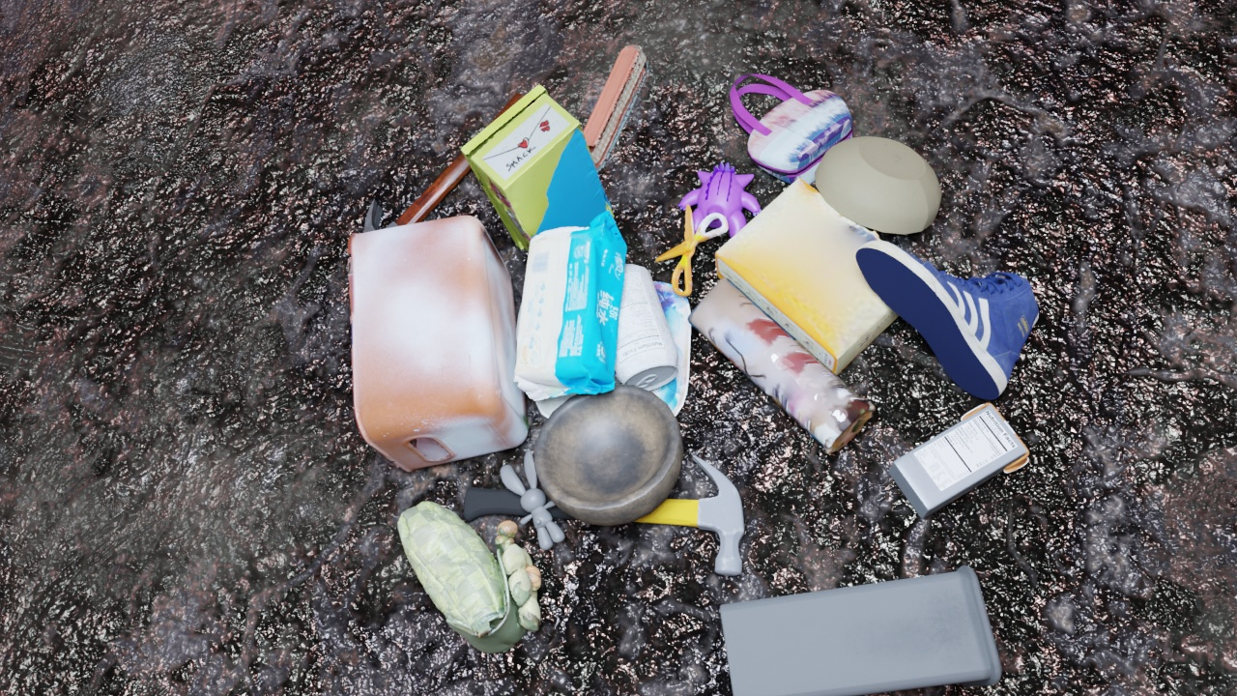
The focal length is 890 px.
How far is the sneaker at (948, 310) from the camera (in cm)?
95.1
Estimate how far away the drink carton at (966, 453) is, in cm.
94.4
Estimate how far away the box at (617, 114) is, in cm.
119.2
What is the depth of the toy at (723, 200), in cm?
110.5
